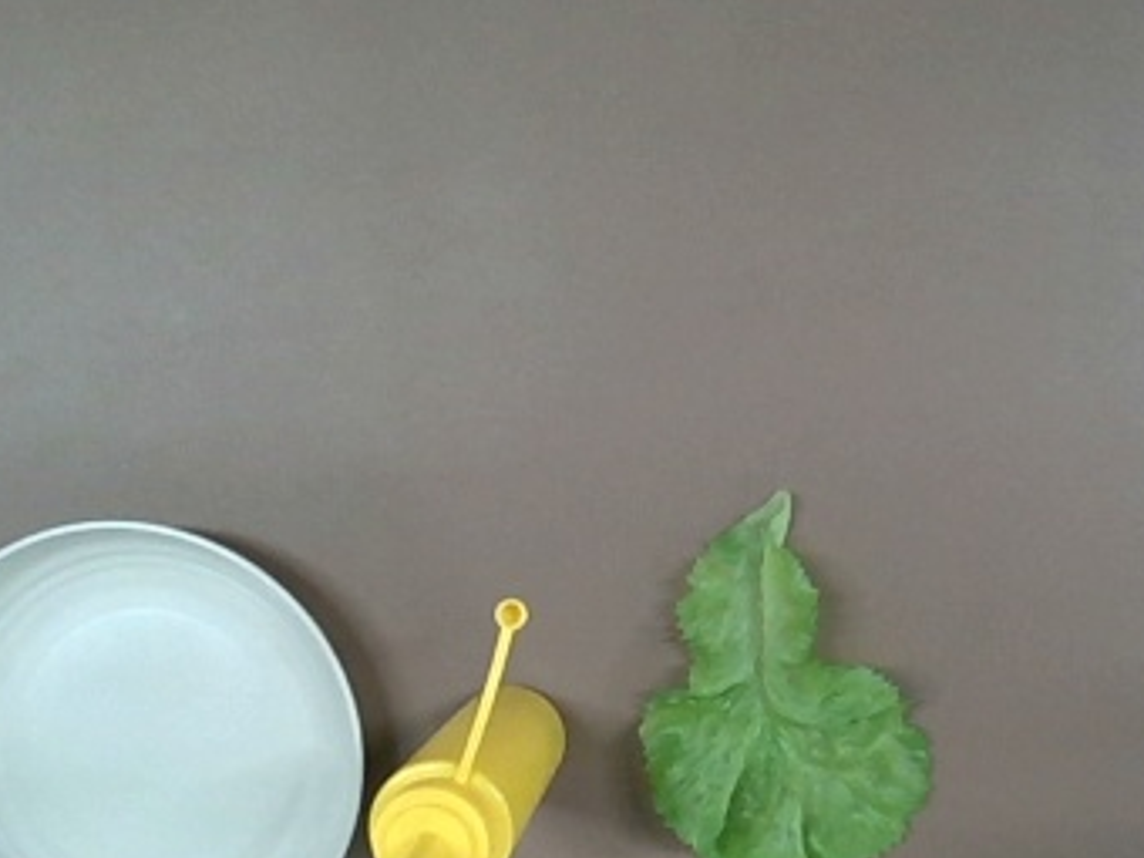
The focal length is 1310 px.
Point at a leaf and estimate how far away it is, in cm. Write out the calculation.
Location: (789, 758)
Edge pixels: (650, 776), (843, 666)
Span in the image = √((843 - 650)² + (776 - 666)²) = 222 px
Real span ≈ 9.2 cm
Distance from the camera = focal length · real span / span in the image = 1310 · 9.2 / 222 = 54.3 cm
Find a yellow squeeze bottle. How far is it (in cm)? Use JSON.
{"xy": [452, 812], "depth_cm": 41.2}
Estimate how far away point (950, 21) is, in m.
0.527
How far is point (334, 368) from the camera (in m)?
0.546
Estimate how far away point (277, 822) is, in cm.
55.9
